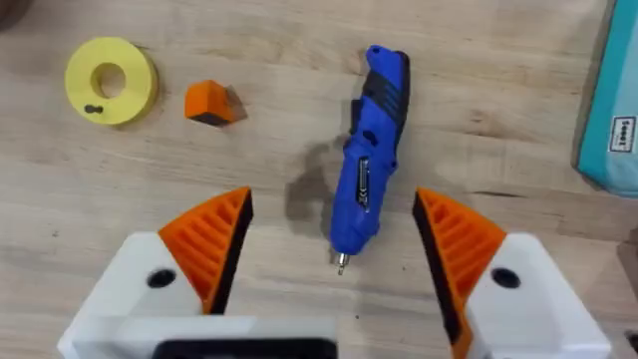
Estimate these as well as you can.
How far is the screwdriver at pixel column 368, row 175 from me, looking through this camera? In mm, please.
345 mm

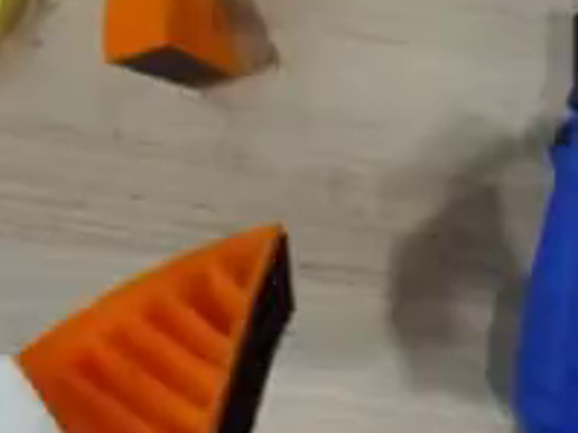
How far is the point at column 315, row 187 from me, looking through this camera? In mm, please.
403 mm

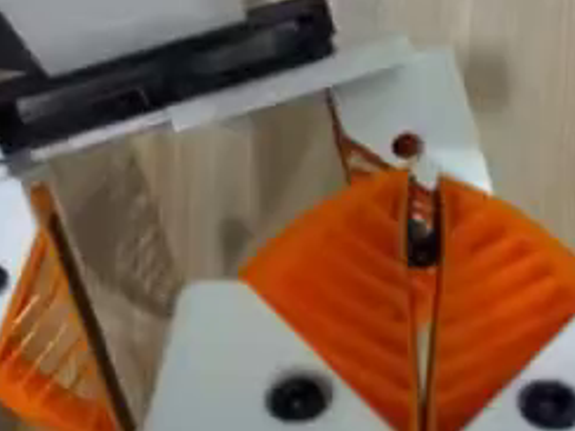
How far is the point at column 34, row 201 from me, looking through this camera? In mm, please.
272 mm

